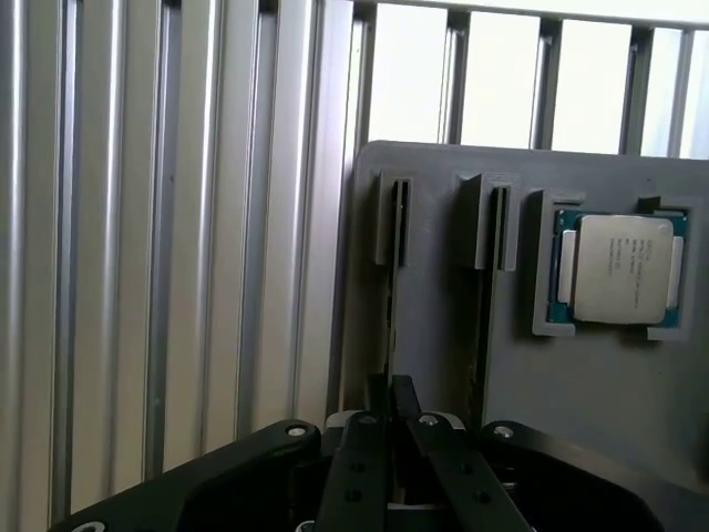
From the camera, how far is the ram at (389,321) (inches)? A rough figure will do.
It's 7 inches away.

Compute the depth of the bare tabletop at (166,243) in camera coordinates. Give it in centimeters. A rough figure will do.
That's 19 centimeters.

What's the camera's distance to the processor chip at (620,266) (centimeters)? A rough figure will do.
17 centimeters from the camera.

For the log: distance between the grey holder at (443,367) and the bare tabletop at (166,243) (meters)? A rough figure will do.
Just about 0.13 meters.

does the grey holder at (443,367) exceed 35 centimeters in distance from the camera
No

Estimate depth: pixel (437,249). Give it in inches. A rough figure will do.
About 7 inches from the camera.

